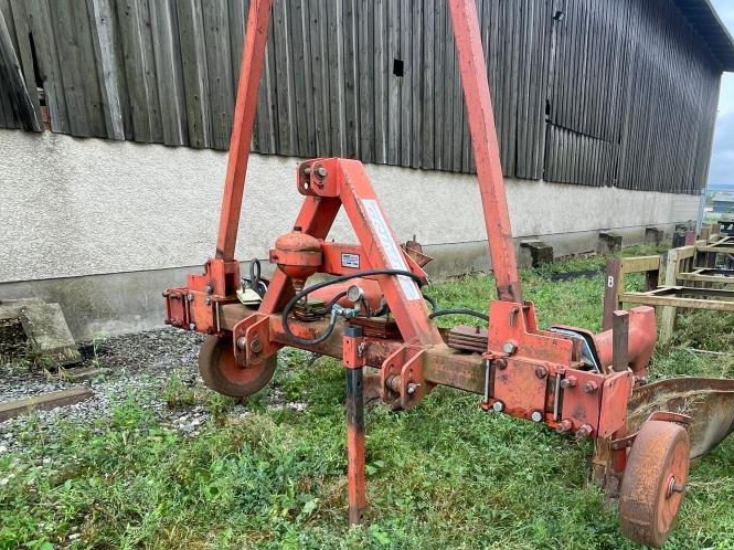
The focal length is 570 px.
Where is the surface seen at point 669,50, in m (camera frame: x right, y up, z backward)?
(10.32, 7.54, -18.92)

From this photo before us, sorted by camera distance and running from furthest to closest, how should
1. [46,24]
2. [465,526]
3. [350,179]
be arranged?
1. [46,24]
2. [350,179]
3. [465,526]

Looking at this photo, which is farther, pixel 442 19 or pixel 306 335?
pixel 442 19

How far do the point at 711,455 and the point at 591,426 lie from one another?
1812mm

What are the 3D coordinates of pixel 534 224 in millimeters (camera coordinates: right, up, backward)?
(3731, 1059, -12292)

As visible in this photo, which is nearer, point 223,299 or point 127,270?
point 223,299

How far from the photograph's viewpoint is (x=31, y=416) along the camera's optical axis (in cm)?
389

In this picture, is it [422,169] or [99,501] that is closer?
[99,501]

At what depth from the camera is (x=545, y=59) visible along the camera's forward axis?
1223cm

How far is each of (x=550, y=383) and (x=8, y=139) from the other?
504 centimetres

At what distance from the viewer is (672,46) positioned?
19228 millimetres

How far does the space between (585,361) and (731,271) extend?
590 centimetres

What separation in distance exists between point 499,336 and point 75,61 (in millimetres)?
4997

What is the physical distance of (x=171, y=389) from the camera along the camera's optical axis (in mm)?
4260

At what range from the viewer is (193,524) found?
2735 mm

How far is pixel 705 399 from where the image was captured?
2.51 metres

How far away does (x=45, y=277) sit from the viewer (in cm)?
561

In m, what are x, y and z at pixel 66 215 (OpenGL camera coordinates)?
(-2.50, 0.44, -5.73)

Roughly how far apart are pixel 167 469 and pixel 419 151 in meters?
6.98

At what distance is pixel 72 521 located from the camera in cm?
280

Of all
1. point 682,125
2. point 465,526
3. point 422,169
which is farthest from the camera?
point 682,125

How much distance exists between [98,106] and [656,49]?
1737 cm

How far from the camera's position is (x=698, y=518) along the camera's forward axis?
2418 millimetres
